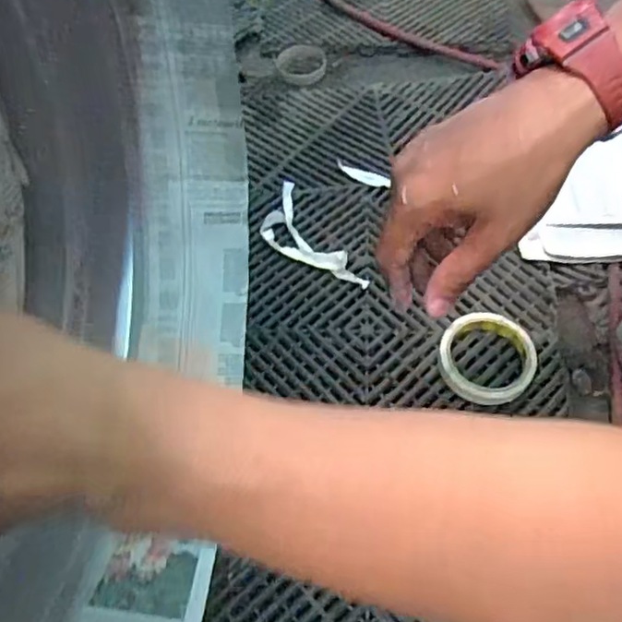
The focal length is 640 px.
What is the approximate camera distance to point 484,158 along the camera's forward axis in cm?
35.2

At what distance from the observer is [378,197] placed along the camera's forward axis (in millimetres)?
808

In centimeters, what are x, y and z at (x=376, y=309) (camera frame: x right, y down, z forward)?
(7.2, -0.1, 70.0)

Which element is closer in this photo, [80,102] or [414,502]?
[414,502]

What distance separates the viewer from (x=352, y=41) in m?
1.026

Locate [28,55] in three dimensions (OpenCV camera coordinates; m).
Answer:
(-0.188, -0.169, 0.426)

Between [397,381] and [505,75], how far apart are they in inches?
21.04

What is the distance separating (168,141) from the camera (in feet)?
1.620

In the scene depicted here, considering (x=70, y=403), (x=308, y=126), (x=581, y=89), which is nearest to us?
(x=70, y=403)

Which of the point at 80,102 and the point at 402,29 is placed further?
the point at 402,29

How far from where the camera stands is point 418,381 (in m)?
0.662

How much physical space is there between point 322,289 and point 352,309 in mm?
44

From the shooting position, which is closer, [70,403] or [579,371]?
[70,403]

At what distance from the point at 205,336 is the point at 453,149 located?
24.4 cm

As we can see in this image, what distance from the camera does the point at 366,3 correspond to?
1068 mm

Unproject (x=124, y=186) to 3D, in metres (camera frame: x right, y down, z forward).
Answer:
(-0.145, -0.096, 0.496)

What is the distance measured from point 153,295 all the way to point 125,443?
31.5 cm

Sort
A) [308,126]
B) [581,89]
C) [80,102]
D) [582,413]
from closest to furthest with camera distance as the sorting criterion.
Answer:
[581,89] → [80,102] → [582,413] → [308,126]

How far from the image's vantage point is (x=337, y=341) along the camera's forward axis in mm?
687

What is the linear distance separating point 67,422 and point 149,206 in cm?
32.8

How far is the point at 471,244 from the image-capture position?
14.78 inches

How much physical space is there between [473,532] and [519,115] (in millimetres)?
235

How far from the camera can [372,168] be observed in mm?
845
